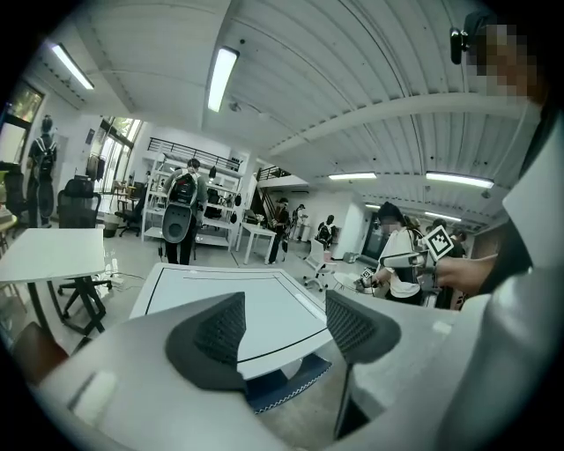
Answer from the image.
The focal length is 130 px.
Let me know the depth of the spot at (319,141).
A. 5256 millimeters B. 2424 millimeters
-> B
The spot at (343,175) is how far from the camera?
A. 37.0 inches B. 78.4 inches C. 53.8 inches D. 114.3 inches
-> D
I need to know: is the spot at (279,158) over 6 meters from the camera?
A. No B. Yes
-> A
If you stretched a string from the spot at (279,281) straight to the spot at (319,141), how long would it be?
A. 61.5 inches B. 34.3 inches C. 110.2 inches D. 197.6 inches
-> C
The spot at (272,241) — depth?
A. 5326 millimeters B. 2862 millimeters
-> B
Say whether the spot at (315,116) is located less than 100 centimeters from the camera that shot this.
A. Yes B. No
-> B
